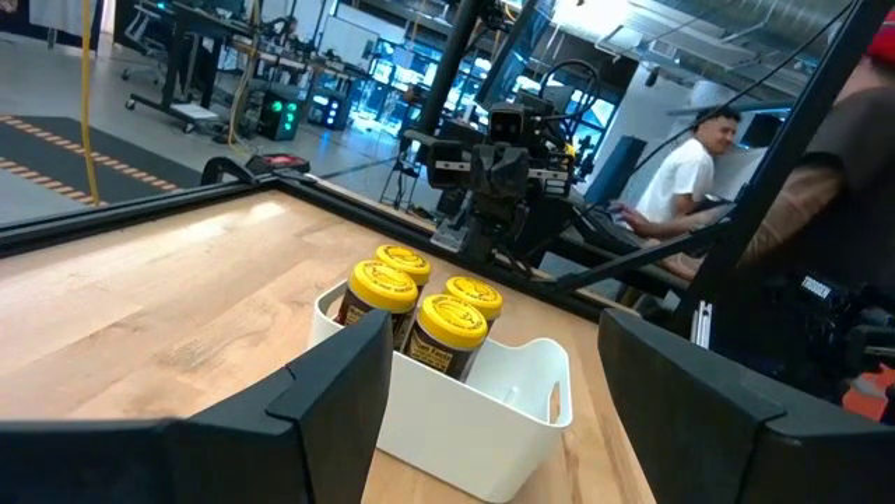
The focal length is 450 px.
What's the approach-axis offset to the lid at pixel (452, 321) from the fingertips?

0.169 m.

if the hand moves 0.4 m straight ahead, does it still fall short of the white tray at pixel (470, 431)

No.

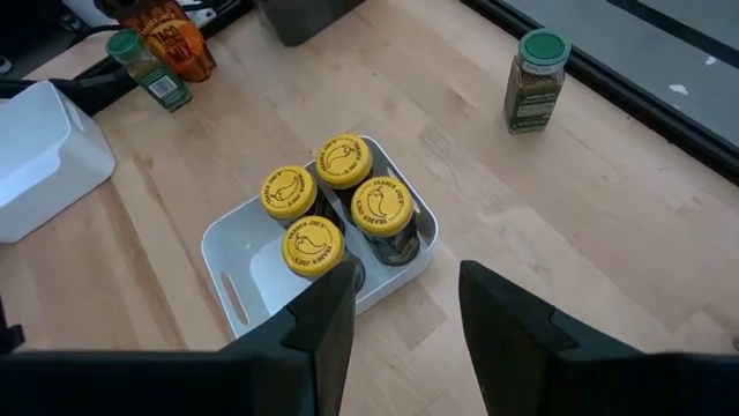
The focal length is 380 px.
What's the approach-axis offset to the white tray at pixel (243, 238) from the fingertips?

0.264 m.

